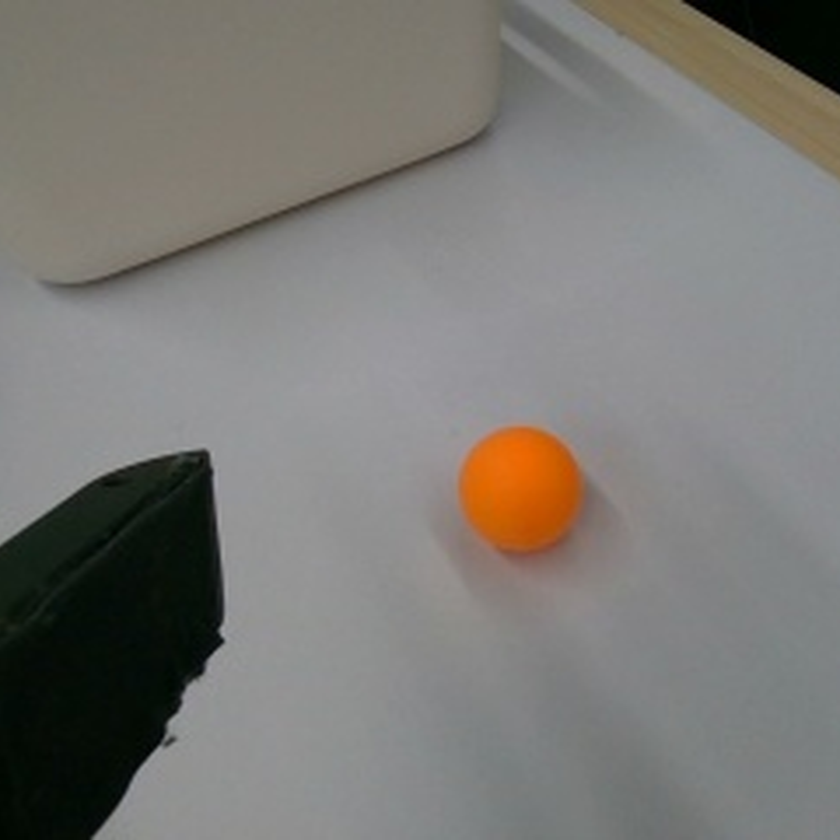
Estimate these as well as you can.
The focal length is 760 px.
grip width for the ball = 4 cm
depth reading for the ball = 23 cm
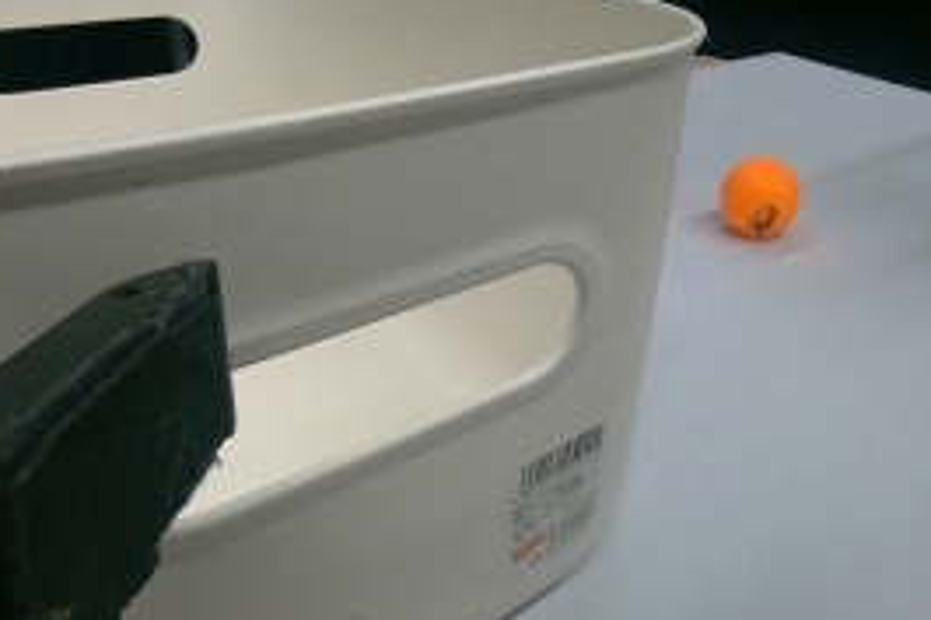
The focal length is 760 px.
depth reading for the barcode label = 19 cm
